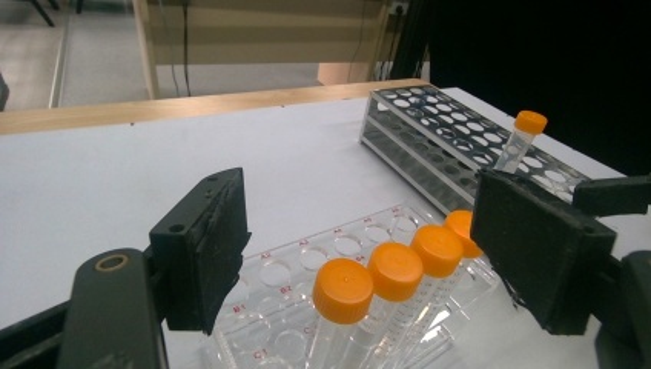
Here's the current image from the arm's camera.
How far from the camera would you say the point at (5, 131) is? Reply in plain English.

From the look of it, the point at (5, 131) is 37.9 cm from the camera.

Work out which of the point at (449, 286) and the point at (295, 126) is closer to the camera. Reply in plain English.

In the depth comparison of the point at (449, 286) and the point at (295, 126), the closer one is the point at (449, 286).

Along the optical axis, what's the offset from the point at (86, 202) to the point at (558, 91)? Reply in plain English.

Along the depth axis, the point at (558, 91) lies beyond the point at (86, 202) by 79.4 cm.

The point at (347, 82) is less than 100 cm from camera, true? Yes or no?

no

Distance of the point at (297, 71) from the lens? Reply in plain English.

The range from the camera to the point at (297, 71) is 258.3 cm.

